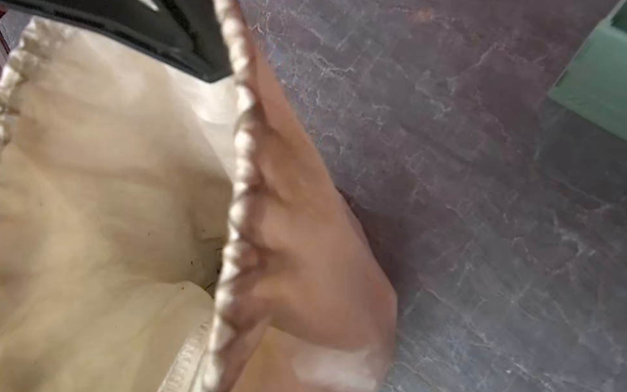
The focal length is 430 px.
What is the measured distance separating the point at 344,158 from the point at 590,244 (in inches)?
7.12

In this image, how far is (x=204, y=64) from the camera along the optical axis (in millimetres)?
113

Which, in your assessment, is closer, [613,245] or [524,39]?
[613,245]

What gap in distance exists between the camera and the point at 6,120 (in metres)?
0.13

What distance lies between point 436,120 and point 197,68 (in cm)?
30.7

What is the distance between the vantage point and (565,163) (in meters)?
0.37

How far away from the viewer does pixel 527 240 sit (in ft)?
1.19

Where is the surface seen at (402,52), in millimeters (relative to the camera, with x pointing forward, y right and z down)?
(411, 71, -117)

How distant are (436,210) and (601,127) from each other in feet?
0.41

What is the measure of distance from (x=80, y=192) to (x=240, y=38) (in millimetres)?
99

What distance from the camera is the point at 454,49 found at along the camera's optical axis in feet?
1.33

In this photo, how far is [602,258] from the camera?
0.35 metres

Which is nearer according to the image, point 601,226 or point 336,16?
point 601,226

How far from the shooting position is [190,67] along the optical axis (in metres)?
0.12

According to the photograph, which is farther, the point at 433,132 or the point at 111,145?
the point at 433,132

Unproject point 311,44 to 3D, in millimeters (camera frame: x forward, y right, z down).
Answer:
(426, -7, -135)

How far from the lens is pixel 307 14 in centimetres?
43.4

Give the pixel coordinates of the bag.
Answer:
(98, 263)
